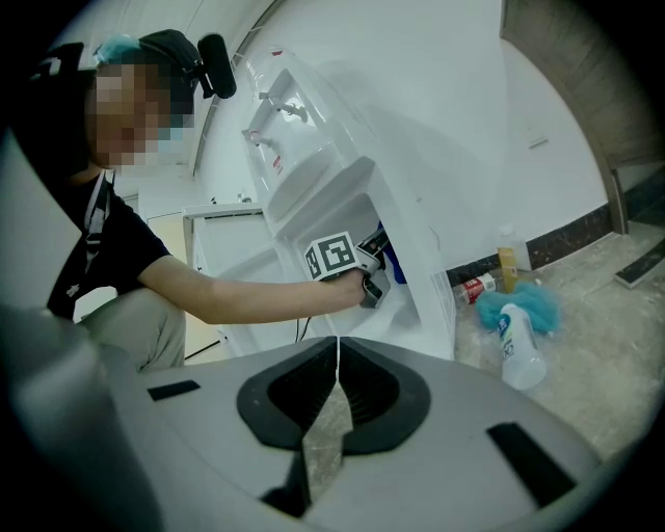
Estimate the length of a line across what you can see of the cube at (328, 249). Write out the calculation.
Physical size ≈ 6.8 cm
Opposite edges: (324, 237), (337, 274)
Size in pixels = √((337 - 324)² + (274 - 237)²) = 39 px
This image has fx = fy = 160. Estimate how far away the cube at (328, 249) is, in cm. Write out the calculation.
Distance from the camera = focal length × physical size / size in pixels = 160 × 6.8 / 39 = 27.9 cm
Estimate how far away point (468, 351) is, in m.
0.239
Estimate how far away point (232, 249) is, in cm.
70.7
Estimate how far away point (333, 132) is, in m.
0.210
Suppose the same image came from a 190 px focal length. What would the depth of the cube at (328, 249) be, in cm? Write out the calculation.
Distance from the camera = focal length × physical size / size in pixels = 190 × 6.8 / 39 = 33.1 cm
